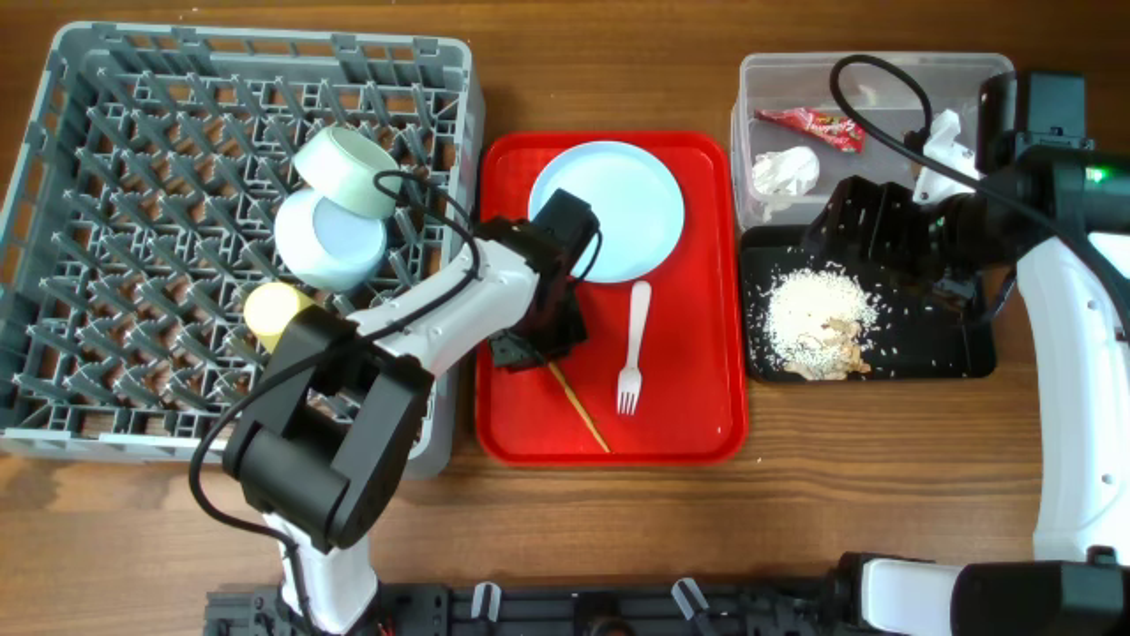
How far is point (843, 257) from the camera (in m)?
0.637
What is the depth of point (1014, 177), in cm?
46.8
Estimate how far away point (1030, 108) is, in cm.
51.7
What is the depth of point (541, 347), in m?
0.794
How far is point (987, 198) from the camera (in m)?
0.498
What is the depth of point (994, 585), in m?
0.443
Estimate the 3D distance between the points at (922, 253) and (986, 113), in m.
0.106
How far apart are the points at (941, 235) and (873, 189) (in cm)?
7.6
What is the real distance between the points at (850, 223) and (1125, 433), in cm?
26.7
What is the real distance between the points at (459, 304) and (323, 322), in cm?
10.1
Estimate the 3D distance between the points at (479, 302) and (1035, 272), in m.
0.345
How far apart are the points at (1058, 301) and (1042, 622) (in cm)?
17.2
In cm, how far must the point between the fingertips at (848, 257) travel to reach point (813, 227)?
5.8
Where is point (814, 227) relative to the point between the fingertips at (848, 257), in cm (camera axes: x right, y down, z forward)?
-4.1, -2.3, -3.5
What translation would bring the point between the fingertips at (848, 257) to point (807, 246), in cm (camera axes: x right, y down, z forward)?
-4.7, -0.6, -3.5
